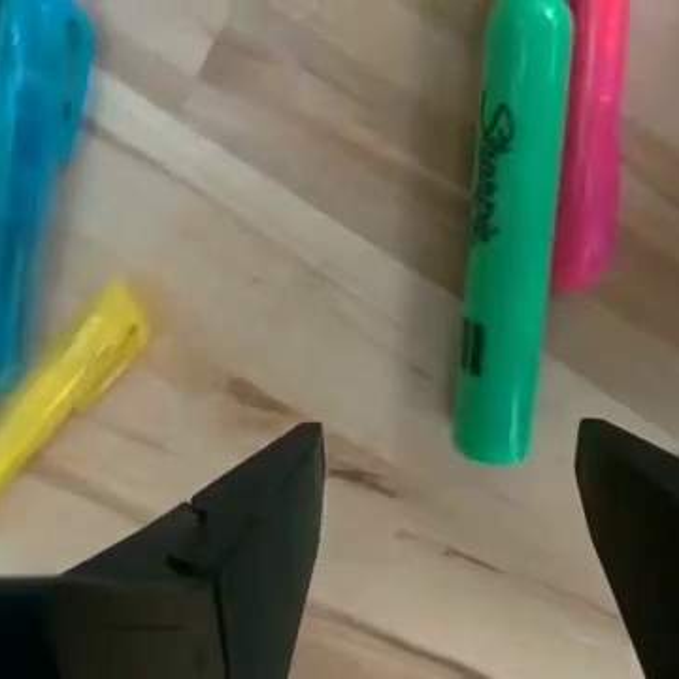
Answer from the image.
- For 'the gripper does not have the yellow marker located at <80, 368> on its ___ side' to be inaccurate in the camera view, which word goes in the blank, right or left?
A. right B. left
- B
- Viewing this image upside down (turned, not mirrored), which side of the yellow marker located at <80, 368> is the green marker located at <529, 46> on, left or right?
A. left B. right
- A
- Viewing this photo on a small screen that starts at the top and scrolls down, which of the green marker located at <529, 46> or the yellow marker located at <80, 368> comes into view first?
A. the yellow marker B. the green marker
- B
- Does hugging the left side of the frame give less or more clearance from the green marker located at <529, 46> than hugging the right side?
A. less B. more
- B
